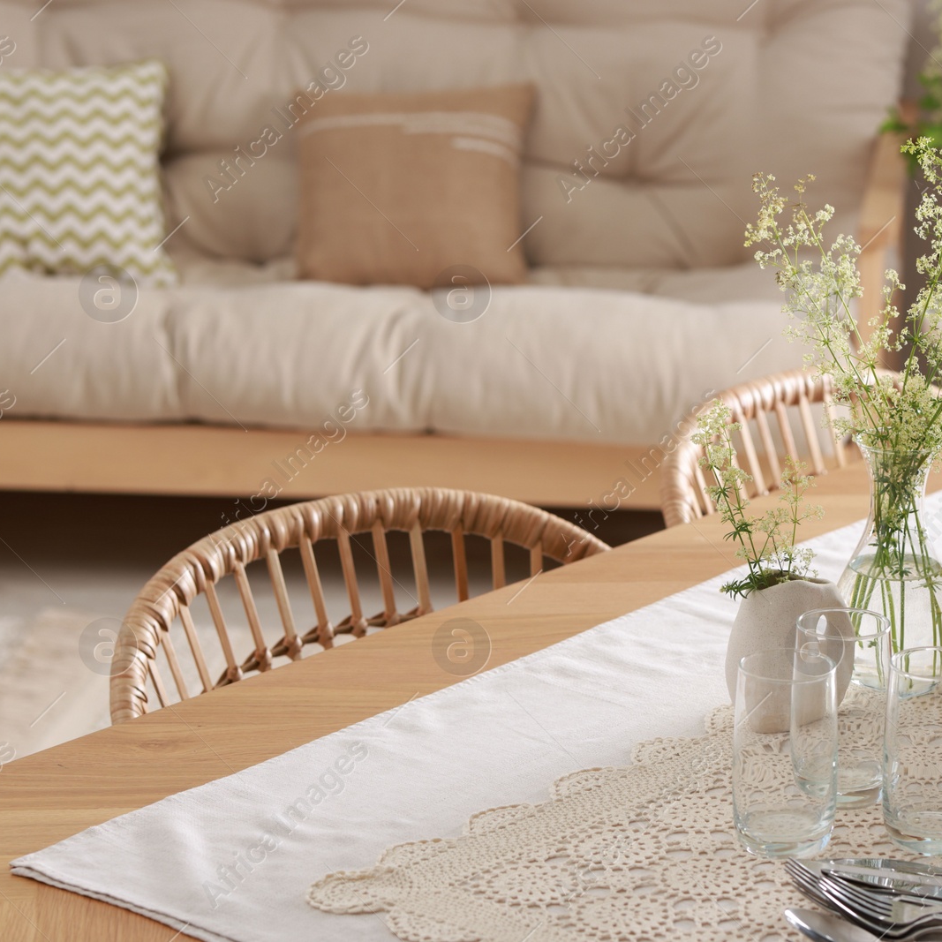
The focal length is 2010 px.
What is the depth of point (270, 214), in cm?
433.5
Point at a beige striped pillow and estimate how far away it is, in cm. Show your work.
Pixel: (414, 186)
Endpoints: (301, 214), (518, 162)
Apparent size = sqrt((518 - 301)^2 + (214 - 162)^2) = 223 px
Real size: about 44.8 cm
Distance = focal length * real size / apparent size = 2010 * 44.8 / 223 = 403.8 cm
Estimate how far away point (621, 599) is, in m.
1.835
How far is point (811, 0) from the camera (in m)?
4.240
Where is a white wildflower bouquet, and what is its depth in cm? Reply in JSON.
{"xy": [941, 338], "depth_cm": 151.4}
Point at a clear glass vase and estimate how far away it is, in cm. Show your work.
Pixel: (899, 561)
Endpoints: (882, 685), (893, 451)
Apparent size = sqrt((893 - 882)^2 + (685 - 451)^2) = 234 px
Real size: about 18.7 cm
Distance = focal length * real size / apparent size = 2010 * 18.7 / 234 = 160.6 cm
